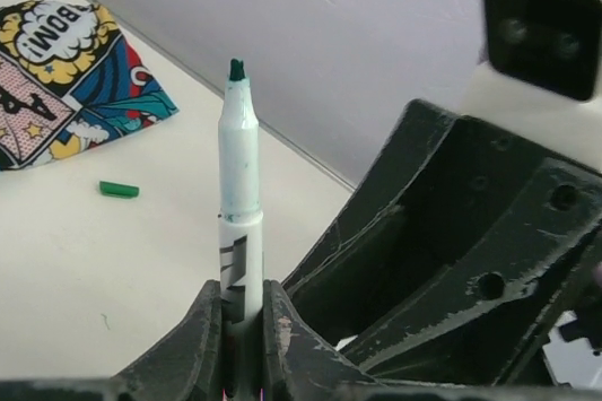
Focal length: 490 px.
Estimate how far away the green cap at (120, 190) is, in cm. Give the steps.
True span ≈ 4.2 cm
Opposite edges: (99, 187), (139, 193)
Apparent span = sqrt((139 - 99)^2 + (193 - 187)^2) = 40 px
Depth = focal length * true span / apparent span = 490 * 4.2 / 40 = 51.5 cm
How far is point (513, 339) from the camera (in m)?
0.153
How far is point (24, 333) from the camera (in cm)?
41.1
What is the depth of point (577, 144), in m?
0.154
